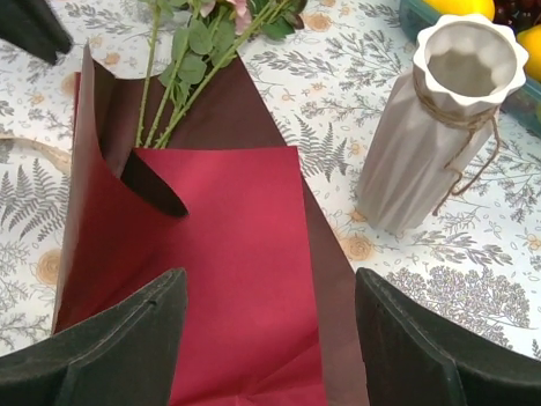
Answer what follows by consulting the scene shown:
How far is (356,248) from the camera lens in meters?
0.488

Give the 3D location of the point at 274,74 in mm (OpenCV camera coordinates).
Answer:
(5, -160, 576)

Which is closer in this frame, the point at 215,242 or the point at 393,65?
the point at 215,242

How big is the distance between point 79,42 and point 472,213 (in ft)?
1.762

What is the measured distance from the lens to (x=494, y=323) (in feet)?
1.486

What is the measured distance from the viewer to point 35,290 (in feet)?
1.582

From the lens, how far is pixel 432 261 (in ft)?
1.571

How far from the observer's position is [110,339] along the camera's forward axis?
0.086 m

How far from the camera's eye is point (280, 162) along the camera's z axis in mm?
525

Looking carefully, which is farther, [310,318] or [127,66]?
[127,66]

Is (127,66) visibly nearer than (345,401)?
No

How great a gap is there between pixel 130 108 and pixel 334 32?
27.8cm

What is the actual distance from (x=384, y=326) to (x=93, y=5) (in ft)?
2.167

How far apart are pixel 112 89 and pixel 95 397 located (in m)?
0.548

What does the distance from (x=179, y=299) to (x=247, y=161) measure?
1.295 feet

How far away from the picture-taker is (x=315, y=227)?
19.51 inches

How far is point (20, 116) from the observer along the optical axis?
56.6cm

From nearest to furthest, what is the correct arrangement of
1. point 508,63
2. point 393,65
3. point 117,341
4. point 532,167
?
point 117,341 < point 508,63 < point 532,167 < point 393,65

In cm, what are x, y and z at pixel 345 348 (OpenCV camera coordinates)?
(7.5, 14.6, 44.8)

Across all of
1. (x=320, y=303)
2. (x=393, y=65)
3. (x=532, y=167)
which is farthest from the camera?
(x=393, y=65)

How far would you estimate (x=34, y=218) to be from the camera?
51.4cm

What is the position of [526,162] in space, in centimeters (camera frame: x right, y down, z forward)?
(29.4, -4.6, 51.8)

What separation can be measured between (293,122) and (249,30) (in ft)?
0.432
